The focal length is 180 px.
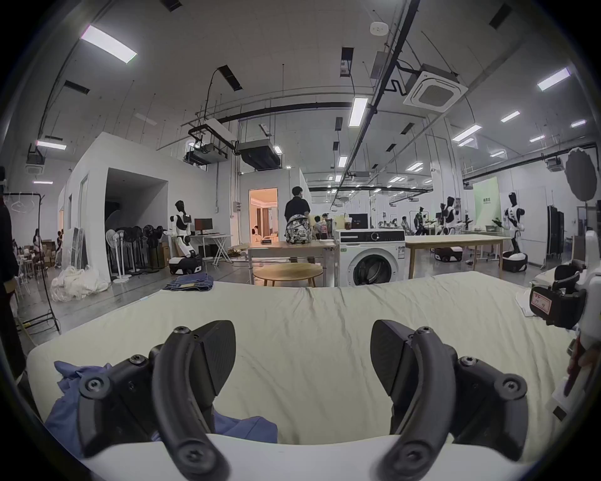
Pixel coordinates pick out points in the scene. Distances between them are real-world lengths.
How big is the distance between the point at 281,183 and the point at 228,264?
11.717 ft

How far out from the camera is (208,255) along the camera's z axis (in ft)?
16.324

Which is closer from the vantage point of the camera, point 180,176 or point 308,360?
point 308,360

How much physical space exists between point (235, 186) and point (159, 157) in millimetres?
3033

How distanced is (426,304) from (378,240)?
858 millimetres

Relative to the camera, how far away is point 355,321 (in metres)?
0.548

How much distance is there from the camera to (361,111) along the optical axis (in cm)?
312.7

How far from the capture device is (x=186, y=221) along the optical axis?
3.220 metres

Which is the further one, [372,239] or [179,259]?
[179,259]

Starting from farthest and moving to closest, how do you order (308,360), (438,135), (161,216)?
(438,135), (161,216), (308,360)

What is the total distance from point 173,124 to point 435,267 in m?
8.830

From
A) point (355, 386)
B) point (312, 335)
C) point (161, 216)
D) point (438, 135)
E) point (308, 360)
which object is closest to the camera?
point (355, 386)

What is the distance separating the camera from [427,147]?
5454 millimetres

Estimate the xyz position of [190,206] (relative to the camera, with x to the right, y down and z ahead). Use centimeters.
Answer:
(-343.7, -108.1, 480.7)

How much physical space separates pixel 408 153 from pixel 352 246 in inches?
318.19

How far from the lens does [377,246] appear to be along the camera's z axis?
4.537ft

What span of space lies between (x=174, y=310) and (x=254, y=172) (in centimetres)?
668.1

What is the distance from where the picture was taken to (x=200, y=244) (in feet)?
16.463

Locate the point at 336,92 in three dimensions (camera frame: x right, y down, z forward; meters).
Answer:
(0.848, -3.561, 3.272)

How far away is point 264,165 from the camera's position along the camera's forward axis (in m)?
5.948

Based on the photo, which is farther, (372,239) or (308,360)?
(372,239)

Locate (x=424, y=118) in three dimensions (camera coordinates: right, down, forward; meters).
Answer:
(4.957, -4.903, 4.904)

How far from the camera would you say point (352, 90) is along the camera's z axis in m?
3.269
